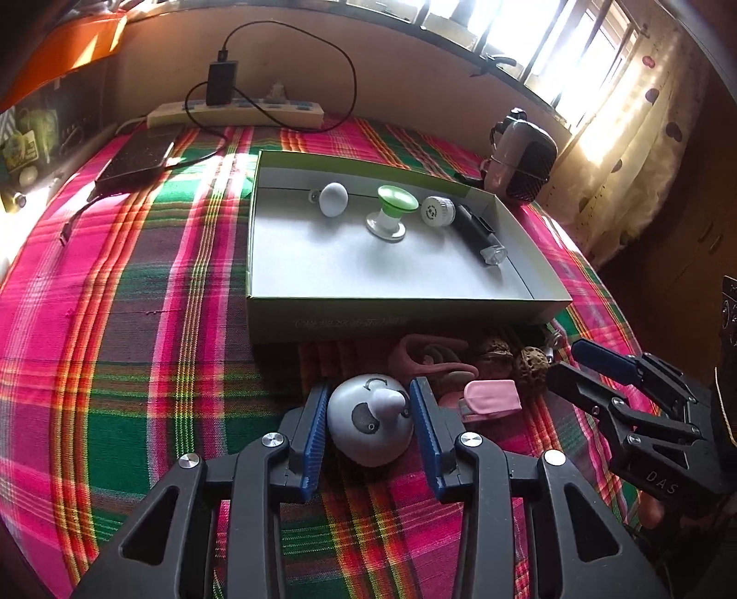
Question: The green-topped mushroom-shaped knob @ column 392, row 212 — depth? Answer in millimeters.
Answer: Maybe 197mm.

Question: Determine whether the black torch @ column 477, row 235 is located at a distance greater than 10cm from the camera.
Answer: Yes.

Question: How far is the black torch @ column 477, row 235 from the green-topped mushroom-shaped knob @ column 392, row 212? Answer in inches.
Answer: roughly 3.5in

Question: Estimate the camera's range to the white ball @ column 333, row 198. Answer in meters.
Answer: 0.191m or so.

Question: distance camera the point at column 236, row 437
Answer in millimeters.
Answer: About 103mm from the camera.

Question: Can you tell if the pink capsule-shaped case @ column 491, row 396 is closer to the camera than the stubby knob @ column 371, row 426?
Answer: No.

